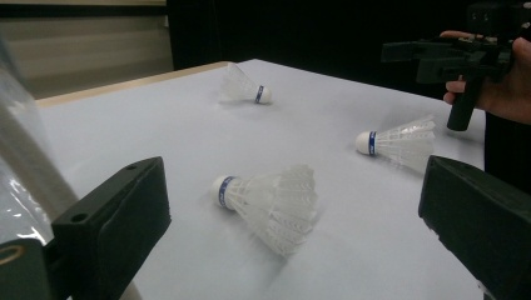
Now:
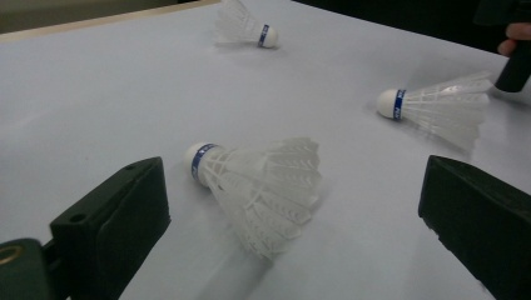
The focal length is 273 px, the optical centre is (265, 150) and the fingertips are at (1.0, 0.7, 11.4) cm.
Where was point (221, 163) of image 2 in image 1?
[243, 187]
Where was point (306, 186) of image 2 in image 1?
[306, 205]
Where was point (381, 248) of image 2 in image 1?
[371, 250]
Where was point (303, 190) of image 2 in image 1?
[304, 208]
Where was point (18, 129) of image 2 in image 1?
[71, 173]
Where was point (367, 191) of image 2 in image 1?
[355, 209]
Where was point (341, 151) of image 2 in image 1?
[331, 180]
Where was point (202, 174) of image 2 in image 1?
[228, 198]
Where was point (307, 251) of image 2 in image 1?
[312, 252]
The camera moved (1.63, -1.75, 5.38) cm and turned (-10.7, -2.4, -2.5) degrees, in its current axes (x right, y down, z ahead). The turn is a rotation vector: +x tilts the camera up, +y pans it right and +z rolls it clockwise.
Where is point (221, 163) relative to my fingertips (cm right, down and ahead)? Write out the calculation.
Match in image 1: (243, 187)
Lens distortion: small
With the camera's turn undone = (243, 187) rotated by (10.7, 2.4, 2.5) degrees = (254, 135)
Shift in x = 254 - 221 = 33 px
Pixels from centre = 254 - 265 = -11 px
Depth = (focal length * move right - pixels from centre * move ahead) / shift = (273 * 1.63 - (-11) * 5.38) / 33 = (444.99 - (-59.18)) / 33 = 504.17 / 33 = 15.3 cm
Right of the camera = (x - centre x) * depth / focal length = (221 - 265) * 15.3 / 273 = -2.5 cm
Down from the camera = (y - centre y) * depth / focal length = (163 - 150) * 15.3 / 273 = 0.7 cm
From the fingertips = (right, down, depth) - fingertips = (-2.5, 0.7, 15.3) - (1.0, 0.7, 11.4) = (-3.5, 0.0, 3.9) cm
Between the fingers? no
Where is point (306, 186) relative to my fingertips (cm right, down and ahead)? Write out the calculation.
Match in image 1: (306, 205)
Lens distortion: small
With the camera's turn undone = (306, 205) rotated by (10.7, 2.4, 2.5) degrees = (316, 155)
Shift in y = 155 - 186 = -31 px
Pixels from centre = 155 - 150 = 5 px
Depth = (focal length * move down - pixels from centre * move ahead) / shift = (273 * (-1.75) - 5 * 5.38) / (-31) = (-477.75 - 26.9) / (-31) = -504.65 / (-31) = 16.3 cm
Right of the camera = (x - centre x) * depth / focal length = (306 - 265) * 16.3 / 273 = 2.4 cm
Down from the camera = (y - centre y) * depth / focal length = (186 - 150) * 16.3 / 273 = 2.1 cm
From the fingertips = (right, down, depth) - fingertips = (2.4, 2.1, 16.3) - (1.0, 0.7, 11.4) = (1.4, 1.4, 4.9) cm
Between the fingers? no
